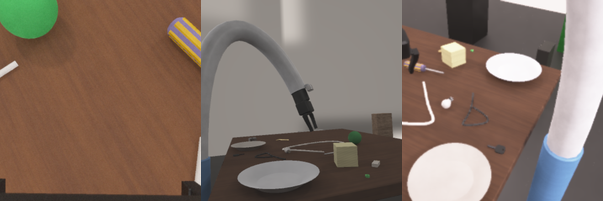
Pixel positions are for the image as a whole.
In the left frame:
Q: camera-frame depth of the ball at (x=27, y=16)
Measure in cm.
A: 24.5cm
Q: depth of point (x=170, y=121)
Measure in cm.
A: 25.5cm
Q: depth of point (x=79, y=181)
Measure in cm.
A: 23.8cm
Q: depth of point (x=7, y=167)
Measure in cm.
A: 24.4cm
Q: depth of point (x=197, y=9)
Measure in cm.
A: 29.9cm
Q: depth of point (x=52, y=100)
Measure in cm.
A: 26.5cm
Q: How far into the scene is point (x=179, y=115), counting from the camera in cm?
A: 25.7cm
